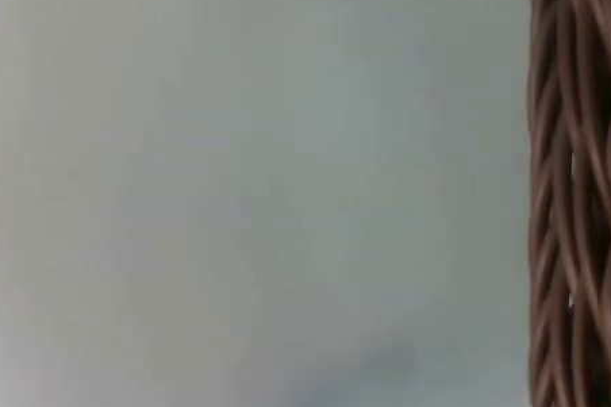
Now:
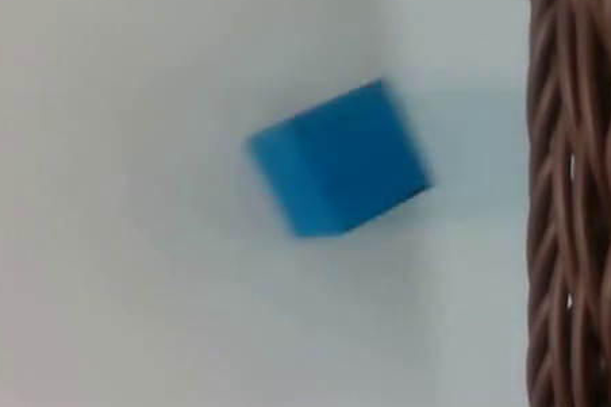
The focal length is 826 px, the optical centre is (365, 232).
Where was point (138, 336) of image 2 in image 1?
out of view
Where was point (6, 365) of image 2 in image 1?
out of view
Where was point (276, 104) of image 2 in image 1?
out of view
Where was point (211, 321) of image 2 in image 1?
out of view
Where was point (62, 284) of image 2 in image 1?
out of view
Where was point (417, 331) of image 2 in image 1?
out of view
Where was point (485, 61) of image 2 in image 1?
[272, 342]
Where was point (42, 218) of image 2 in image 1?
out of view
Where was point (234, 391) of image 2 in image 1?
out of view
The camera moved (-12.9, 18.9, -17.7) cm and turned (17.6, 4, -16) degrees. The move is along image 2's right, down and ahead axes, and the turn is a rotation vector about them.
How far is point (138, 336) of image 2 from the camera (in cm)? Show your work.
Same point in image 1: out of view, so can't triangulate
Depth by eye: about 33.4 cm
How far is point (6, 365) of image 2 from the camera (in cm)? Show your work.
Same point in image 1: out of view, so can't triangulate
Depth by eye: about 31.1 cm
